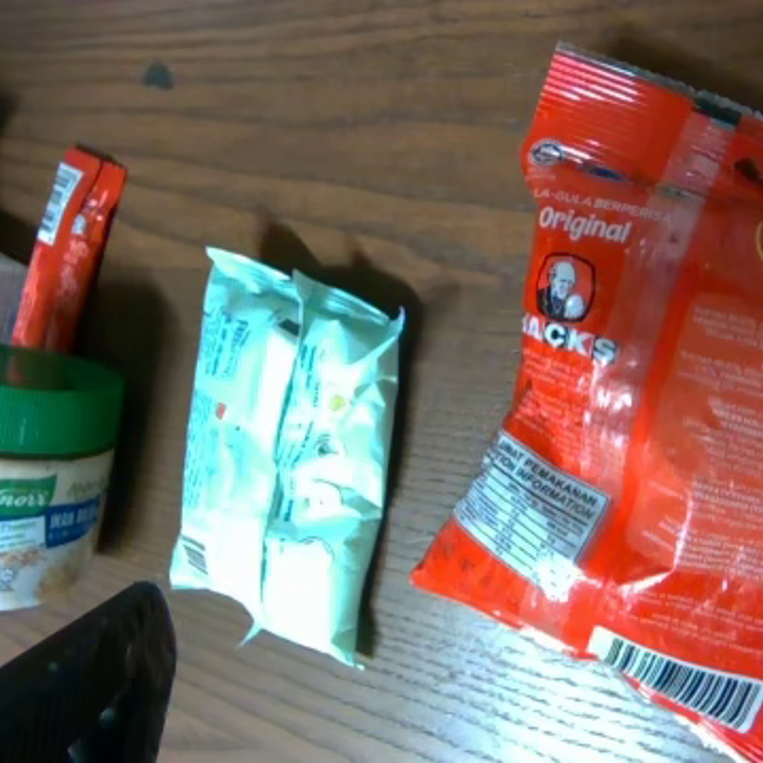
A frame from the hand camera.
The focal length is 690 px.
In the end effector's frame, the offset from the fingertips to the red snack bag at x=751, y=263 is 64 mm right, 30 mm up and 80 mm forward.
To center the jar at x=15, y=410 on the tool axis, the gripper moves 149 mm left and 32 mm down.
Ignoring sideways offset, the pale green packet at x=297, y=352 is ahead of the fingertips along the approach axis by 125 mm.
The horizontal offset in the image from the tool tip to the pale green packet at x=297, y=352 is 52 mm left.
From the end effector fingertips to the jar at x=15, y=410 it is 199 mm.
